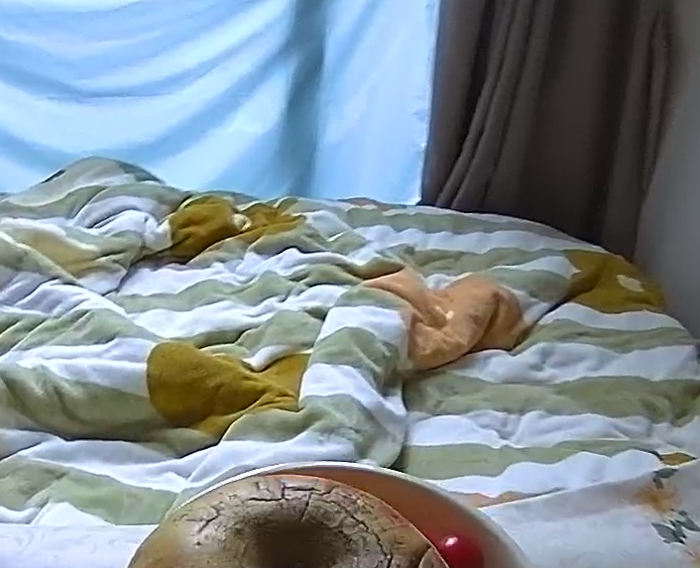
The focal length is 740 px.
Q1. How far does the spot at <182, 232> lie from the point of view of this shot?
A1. ~112.6 centimetres

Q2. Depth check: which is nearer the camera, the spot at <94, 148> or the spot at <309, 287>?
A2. The spot at <309, 287>

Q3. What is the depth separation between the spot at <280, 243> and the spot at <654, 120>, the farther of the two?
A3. ~22.8 centimetres

